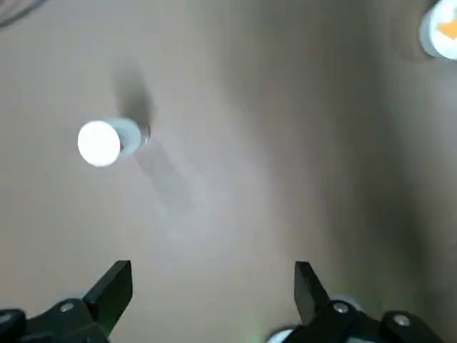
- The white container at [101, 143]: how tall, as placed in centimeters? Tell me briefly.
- I'd say 17.2 cm.
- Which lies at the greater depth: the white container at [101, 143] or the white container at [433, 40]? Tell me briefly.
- The white container at [433, 40] sits farther back.
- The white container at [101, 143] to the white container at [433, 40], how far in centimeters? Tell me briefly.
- Roughly 60.7 cm.
